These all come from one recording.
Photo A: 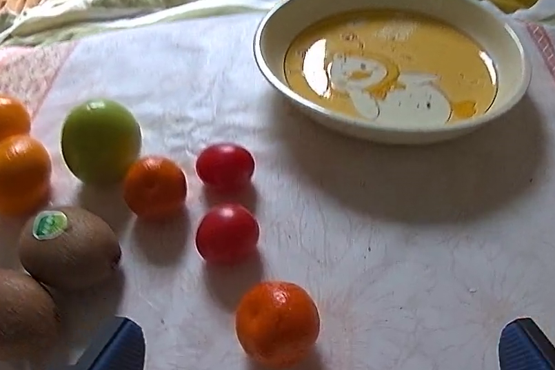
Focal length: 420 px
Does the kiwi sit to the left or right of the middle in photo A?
Left.
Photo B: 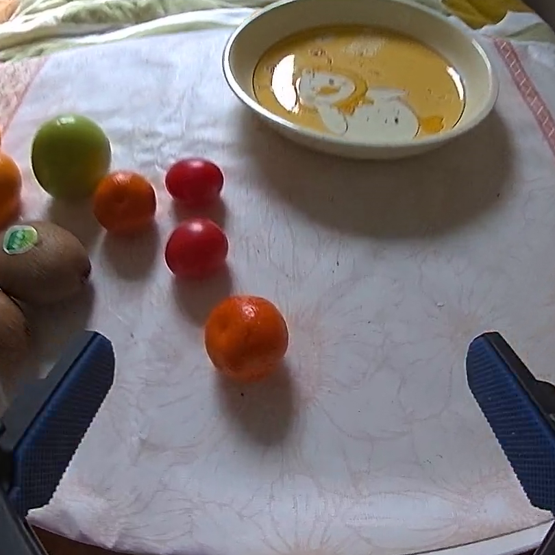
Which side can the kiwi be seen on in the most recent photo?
Left.
